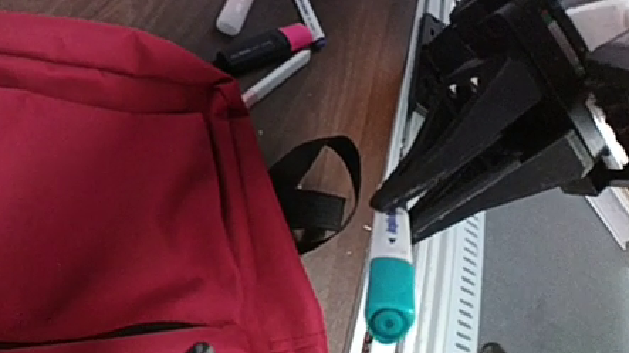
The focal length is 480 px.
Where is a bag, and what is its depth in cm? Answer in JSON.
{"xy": [81, 227], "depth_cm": 22.1}
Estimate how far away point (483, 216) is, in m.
0.490
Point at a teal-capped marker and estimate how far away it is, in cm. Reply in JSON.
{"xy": [391, 274], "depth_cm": 12.4}
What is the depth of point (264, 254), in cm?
28.4
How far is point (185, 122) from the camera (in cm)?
29.5
